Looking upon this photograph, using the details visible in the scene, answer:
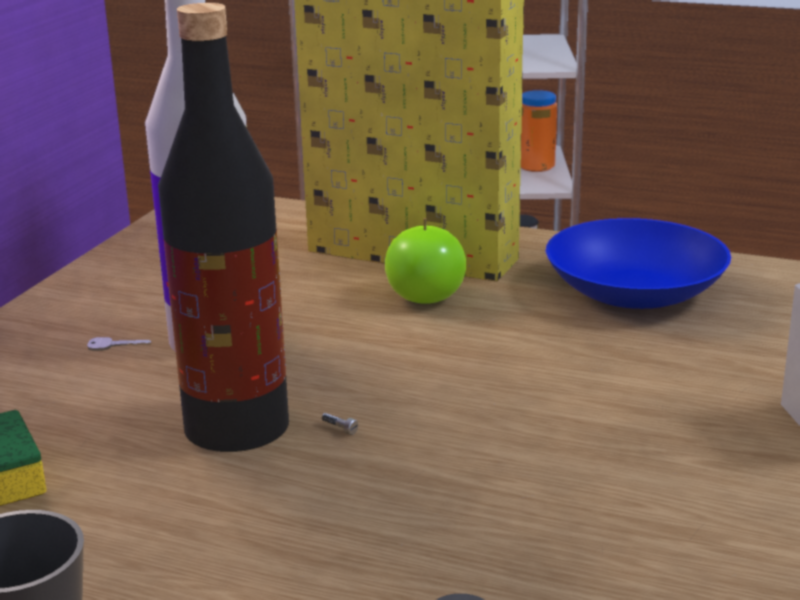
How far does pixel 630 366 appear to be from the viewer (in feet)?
3.29

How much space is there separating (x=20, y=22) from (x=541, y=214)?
201.7 centimetres

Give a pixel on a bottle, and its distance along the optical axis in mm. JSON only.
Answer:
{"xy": [221, 255], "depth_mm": 837}

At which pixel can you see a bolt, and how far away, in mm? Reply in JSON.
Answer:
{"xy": [344, 424], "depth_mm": 912}

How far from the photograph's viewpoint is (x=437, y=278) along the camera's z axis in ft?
3.54

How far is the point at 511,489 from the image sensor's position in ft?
2.78

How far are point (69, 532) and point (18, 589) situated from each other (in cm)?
5.7

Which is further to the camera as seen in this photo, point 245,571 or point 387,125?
point 387,125

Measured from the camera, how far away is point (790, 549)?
2.566 ft

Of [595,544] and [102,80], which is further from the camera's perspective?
[102,80]

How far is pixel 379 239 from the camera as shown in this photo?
3.894ft

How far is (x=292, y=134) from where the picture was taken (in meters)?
3.75

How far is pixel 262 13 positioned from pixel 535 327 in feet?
14.45

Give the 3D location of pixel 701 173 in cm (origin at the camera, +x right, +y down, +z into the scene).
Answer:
(78.9, -33.1, 337.1)

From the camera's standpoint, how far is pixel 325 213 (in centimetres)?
120.1

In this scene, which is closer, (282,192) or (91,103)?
(91,103)

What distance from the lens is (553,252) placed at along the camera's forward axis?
3.716ft

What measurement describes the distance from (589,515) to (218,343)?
26.9 cm

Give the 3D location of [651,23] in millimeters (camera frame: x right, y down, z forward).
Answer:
(966, -1062, 4945)
